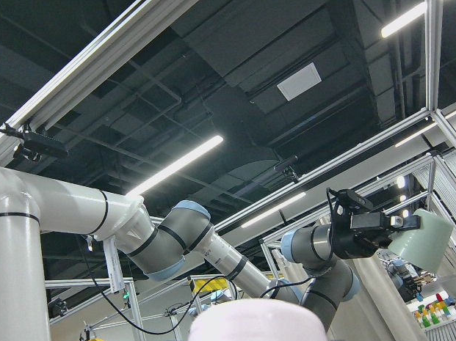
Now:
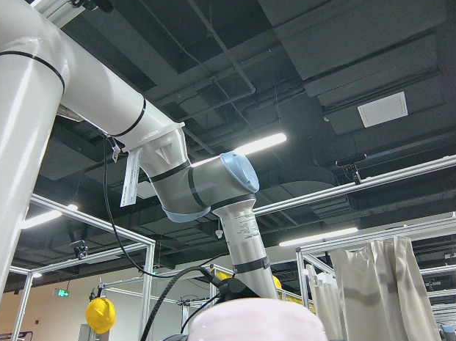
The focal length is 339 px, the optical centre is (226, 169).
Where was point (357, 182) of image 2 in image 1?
[295, 181]
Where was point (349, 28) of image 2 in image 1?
[251, 22]
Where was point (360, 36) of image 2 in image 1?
[263, 26]
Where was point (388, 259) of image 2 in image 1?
hidden
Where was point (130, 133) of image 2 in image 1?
[101, 228]
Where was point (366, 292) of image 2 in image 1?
hidden
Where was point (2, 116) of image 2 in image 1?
[5, 280]
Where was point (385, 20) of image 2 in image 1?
[280, 8]
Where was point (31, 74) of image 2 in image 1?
[12, 230]
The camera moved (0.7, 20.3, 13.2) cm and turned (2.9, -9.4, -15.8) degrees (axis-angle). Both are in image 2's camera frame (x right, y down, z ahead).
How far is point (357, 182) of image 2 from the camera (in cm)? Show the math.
Same point in image 1: (295, 181)
Lens distortion: small
With the camera's turn undone = (295, 181) rotated by (-2.9, 9.4, 15.8) degrees = (346, 226)
Shift in y = 226 - 182 = 44 px
Pixels from centre = 226 - 169 = 57 px
Depth = (focal length * move down - pixels from centre * move ahead) / shift = (339 * 20.3 - 57 * 13.2) / 44 = (6881.7 - 752.4) / 44 = 6129.3 / 44 = 139.3 cm
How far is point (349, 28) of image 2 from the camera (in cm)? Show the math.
Same point in image 1: (251, 22)
Lens distortion: small
With the camera's turn undone = (251, 22) rotated by (-2.9, 9.4, 15.8) degrees = (344, 57)
Shift in y = 57 - 28 = 29 px
Pixels from centre = 57 - 169 = -112 px
Depth = (focal length * move down - pixels from centre * move ahead) / shift = (339 * 20.3 - (-112) * 13.2) / 29 = (6881.7 - (-1478.4)) / 29 = 8360.1 / 29 = 288.3 cm
